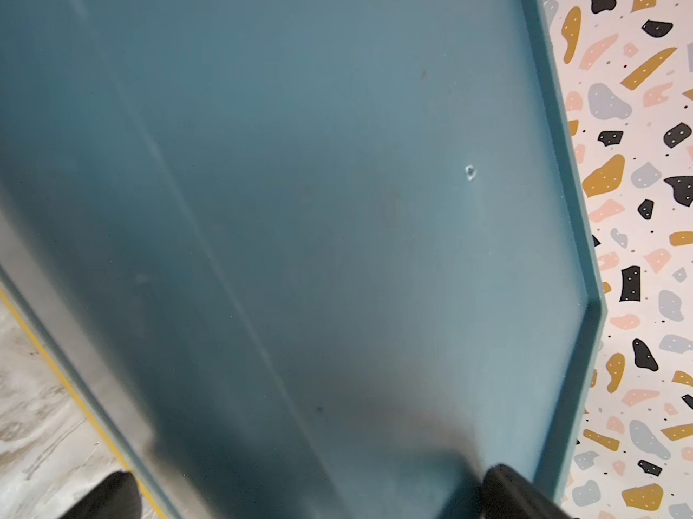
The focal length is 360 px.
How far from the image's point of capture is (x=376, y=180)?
0.077 metres

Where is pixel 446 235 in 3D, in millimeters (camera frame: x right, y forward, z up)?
(25, 95, 5)

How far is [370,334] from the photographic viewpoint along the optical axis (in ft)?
0.234

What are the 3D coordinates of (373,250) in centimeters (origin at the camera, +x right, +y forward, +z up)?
(0.5, 7.4, 0.2)

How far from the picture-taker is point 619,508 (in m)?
0.648

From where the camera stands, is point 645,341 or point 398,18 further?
point 645,341

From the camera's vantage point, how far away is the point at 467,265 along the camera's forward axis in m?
0.102

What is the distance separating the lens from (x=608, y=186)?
0.592 meters

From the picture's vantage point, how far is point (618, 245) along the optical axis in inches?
23.48

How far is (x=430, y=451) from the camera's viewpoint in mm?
81

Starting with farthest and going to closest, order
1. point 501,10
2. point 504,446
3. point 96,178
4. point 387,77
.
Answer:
point 501,10 > point 504,446 > point 387,77 > point 96,178

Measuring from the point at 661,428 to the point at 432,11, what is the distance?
0.742 metres

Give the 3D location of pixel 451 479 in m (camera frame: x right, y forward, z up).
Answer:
(0.024, 0.086, -0.049)

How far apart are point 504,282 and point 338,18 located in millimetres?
85

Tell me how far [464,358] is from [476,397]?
0.45 inches

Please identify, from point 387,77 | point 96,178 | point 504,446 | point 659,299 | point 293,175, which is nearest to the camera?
point 96,178

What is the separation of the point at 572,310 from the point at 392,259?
12.4cm

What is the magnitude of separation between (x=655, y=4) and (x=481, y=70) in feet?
1.968

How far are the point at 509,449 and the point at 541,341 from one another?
0.140ft

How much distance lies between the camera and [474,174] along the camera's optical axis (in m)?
0.110

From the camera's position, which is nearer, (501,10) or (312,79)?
(312,79)

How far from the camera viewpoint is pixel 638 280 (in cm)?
58.9

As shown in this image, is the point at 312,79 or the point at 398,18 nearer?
the point at 312,79
